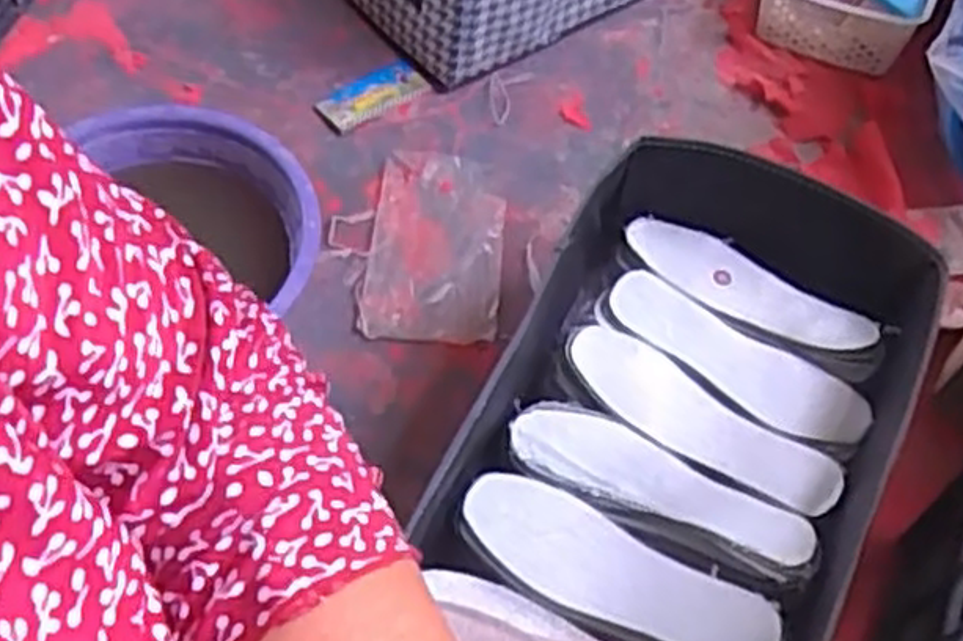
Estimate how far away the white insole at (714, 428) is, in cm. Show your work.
Edge pixels: (568, 341), (836, 506)
Real span ~ 24.5 cm
Span in the image = sqrt((836 - 568)**2 + (506 - 341)**2) = 315 px
Focal length ~ 1030 px
Distance from the camera = focal length * real span / span in the image = 1030 * 24.5 / 315 = 80.1 cm
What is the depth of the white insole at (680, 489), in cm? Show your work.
Edge pixels: (515, 419), (813, 570)
Real span ~ 24.1 cm
Span in the image = sqrt((813 - 515)**2 + (570 - 419)**2) = 334 px
Distance from the camera = focal length * real span / span in the image = 1030 * 24.1 / 334 = 74.3 cm
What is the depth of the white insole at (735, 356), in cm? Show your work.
Edge pixels: (608, 296), (864, 437)
Real span ~ 23.9 cm
Span in the image = sqrt((864 - 608)**2 + (437 - 296)**2) = 292 px
Distance from the camera = focal length * real span / span in the image = 1030 * 23.9 / 292 = 84.3 cm
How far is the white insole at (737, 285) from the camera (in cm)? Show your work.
Edge pixels: (627, 226), (860, 352)
Real span ~ 22.7 cm
Span in the image = sqrt((860 - 627)**2 + (352 - 226)**2) = 265 px
Distance from the camera = focal length * real span / span in the image = 1030 * 22.7 / 265 = 88.2 cm
